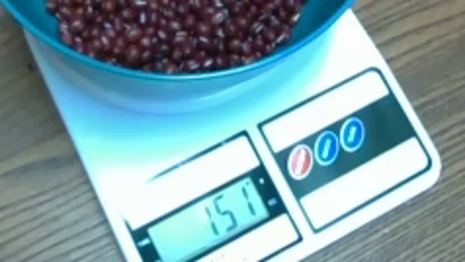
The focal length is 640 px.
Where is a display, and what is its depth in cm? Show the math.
Location: (231, 210)
Opposite edges: (157, 248), (258, 198)
Span in the image = √((258 − 157)² + (248 − 198)²) = 113 px
Physical span ≈ 5.1 cm
Depth = focal length × physical span / span in the image = 640 × 5.1 / 113 = 28.9 cm
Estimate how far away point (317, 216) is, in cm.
28.9
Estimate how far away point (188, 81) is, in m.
0.228
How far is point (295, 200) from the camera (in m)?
0.290
